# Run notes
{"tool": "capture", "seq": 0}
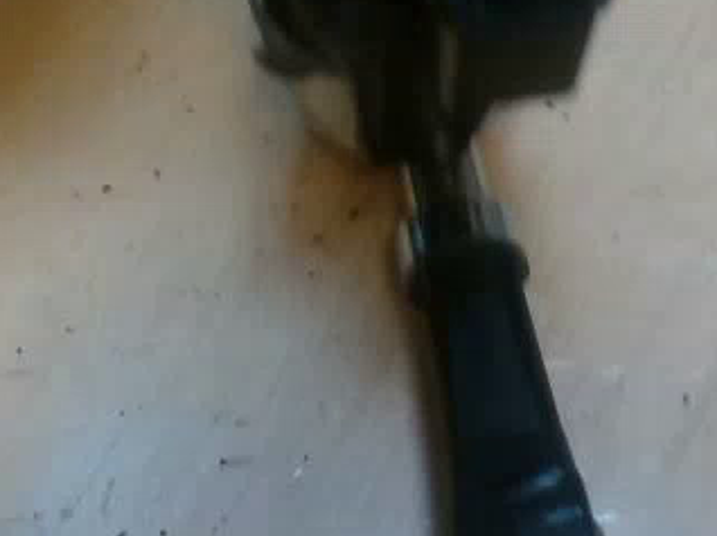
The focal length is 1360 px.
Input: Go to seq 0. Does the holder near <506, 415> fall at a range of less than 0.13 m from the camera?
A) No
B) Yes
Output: A
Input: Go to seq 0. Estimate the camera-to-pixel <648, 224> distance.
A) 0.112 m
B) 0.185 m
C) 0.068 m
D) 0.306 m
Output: D
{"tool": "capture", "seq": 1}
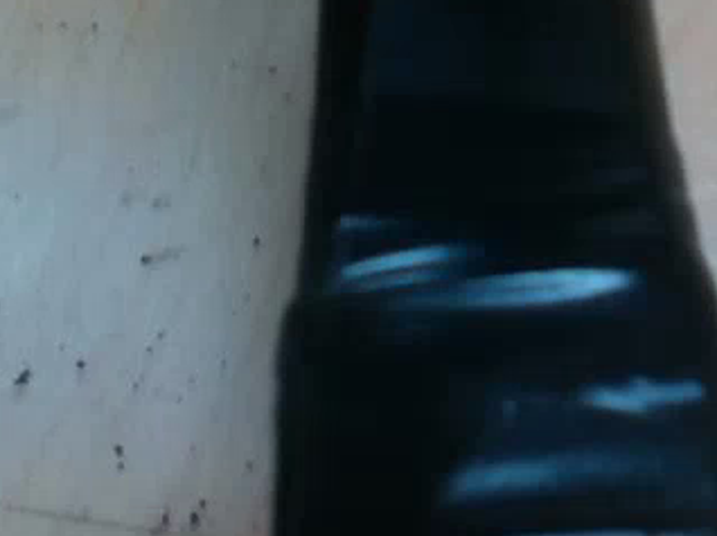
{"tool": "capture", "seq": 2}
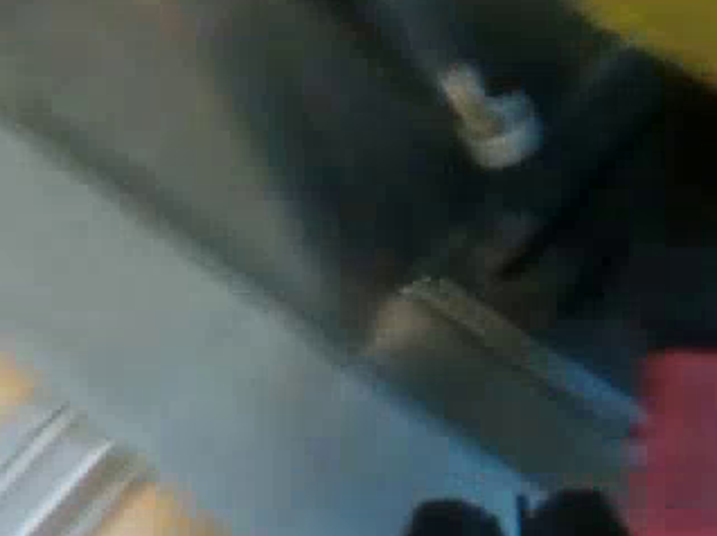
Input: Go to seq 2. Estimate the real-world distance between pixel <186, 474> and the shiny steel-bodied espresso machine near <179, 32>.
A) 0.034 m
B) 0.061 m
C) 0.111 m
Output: C
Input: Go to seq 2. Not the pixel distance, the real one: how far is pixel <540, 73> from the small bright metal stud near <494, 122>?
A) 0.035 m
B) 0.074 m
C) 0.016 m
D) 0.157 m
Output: A
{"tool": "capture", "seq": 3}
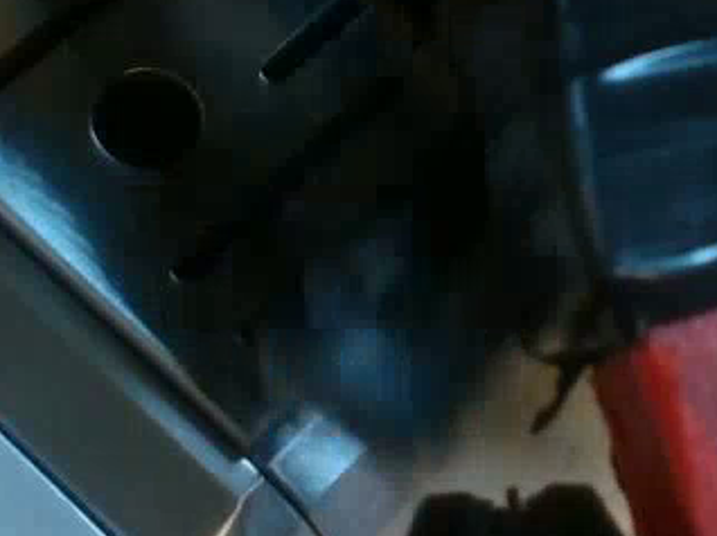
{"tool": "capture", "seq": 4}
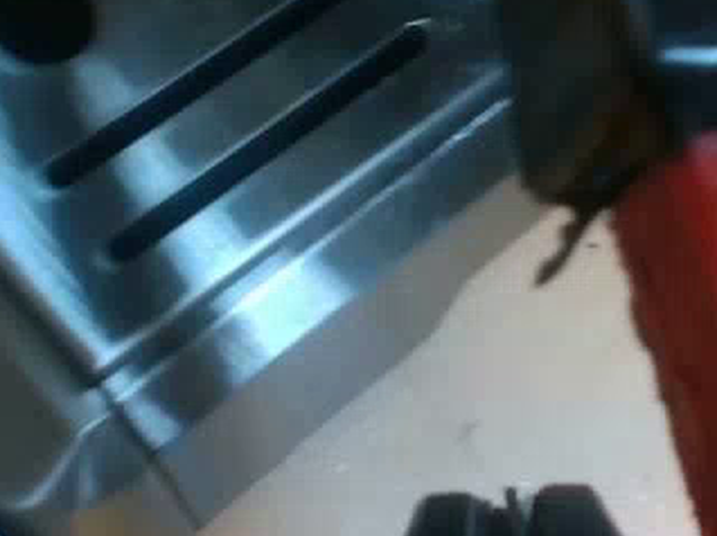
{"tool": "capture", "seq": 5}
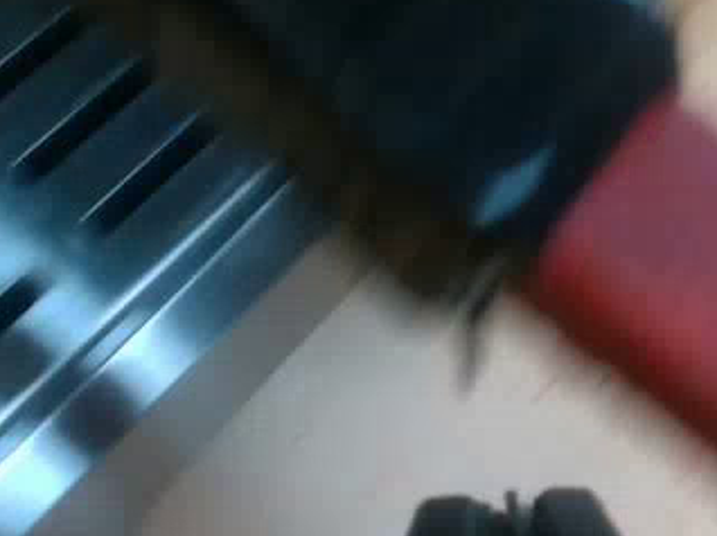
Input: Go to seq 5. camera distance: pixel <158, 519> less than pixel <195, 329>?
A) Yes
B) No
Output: B
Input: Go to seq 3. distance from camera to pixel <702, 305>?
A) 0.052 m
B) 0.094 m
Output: B
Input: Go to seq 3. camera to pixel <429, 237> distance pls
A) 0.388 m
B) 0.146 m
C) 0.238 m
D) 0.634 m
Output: C
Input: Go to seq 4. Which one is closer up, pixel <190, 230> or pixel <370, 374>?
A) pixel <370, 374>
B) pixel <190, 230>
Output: B
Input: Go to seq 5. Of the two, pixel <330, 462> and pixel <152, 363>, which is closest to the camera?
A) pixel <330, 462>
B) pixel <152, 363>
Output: B
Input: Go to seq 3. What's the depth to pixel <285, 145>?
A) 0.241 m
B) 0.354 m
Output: A
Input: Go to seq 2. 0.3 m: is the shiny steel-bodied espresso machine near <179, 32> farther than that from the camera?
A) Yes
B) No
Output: B
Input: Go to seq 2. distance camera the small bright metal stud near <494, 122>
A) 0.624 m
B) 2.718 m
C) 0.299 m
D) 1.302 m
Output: C
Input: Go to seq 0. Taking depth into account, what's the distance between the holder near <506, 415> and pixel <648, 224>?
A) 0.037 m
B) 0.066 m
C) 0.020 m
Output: B
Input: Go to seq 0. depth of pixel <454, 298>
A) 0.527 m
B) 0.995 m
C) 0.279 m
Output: C
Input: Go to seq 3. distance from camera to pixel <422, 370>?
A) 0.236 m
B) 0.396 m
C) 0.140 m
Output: A
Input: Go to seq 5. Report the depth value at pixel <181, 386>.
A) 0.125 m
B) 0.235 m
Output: B
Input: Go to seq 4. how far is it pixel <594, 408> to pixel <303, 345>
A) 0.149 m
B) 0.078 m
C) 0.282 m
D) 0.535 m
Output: B
